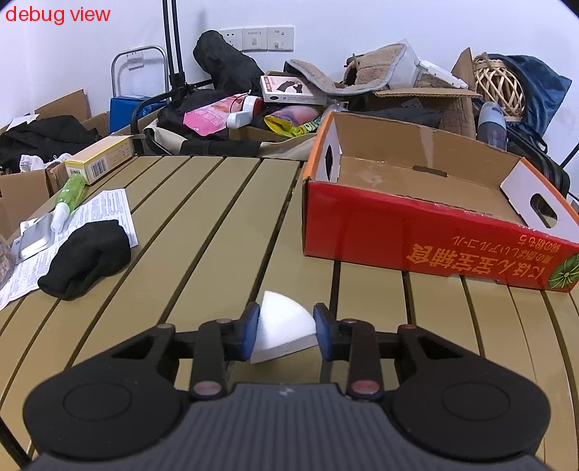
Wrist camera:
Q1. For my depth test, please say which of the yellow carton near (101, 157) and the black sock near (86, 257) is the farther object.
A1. the yellow carton

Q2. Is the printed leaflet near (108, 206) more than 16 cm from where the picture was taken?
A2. yep

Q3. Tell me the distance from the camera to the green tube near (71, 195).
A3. 29.1 cm

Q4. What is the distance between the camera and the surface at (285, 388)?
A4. 6.0 cm

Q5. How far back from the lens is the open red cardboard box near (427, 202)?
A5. 17.4 cm

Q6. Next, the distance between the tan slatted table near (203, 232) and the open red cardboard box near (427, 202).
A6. 20.4 cm

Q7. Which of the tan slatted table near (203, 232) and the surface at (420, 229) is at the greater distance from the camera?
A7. the tan slatted table near (203, 232)

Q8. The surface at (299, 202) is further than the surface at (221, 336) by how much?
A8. 21.2 cm

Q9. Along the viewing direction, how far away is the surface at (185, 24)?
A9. 69.2 cm

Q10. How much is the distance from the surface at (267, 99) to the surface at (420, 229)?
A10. 44.2 cm

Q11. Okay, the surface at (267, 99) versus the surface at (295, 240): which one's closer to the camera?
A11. the surface at (295, 240)

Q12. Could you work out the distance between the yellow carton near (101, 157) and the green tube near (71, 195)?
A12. 10.0 cm

